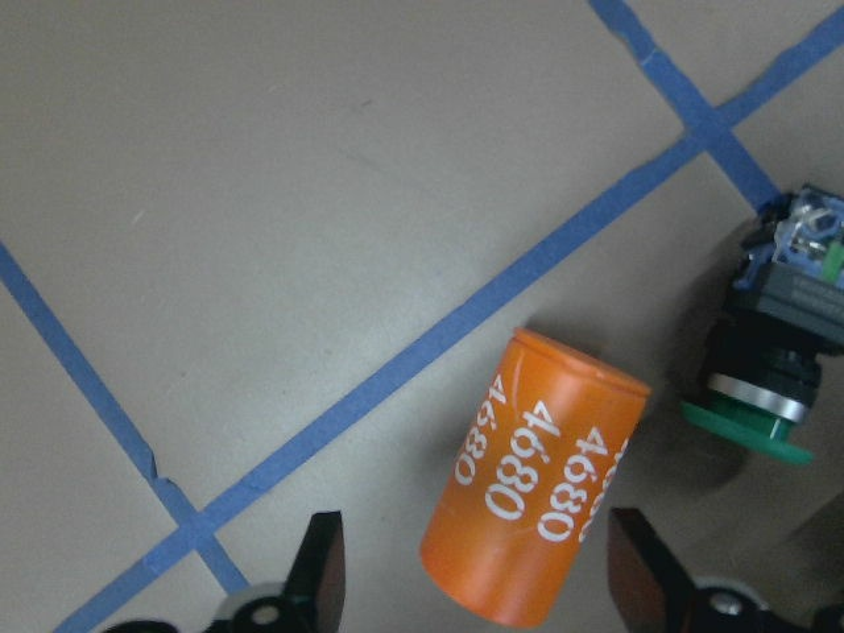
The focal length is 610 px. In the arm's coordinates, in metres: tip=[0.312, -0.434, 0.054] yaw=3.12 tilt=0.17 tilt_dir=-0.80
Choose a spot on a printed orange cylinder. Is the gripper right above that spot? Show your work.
Printed orange cylinder: pixel (558, 416)
Going straight down, the gripper lands at: (476, 514)
Gap right in the image ≈ 0.024 m
Gap up in the image ≈ 0.030 m
Image right, in the arm's axes = (cos(yaw), sin(yaw)) = (cos(3.12), sin(3.12)) = (-1.000, 0.022)
Image up, in the arm's axes = (-sin(yaw), cos(yaw)) = (-0.022, -1.000)
Move = gap right × image right + gap up × image up = 0.024 × (-1.000, 0.022) + 0.030 × (-0.022, -1.000) = (-0.025, -0.029) m
New position = tip + move = (0.312, -0.434) + (-0.025, -0.029) = (0.287, -0.463) m
Distance to move = √((-0.025)² + (-0.029)²) = 0.038 m
Lined up (within 0.02 m)? 0.038 ≥ 0.02, so no
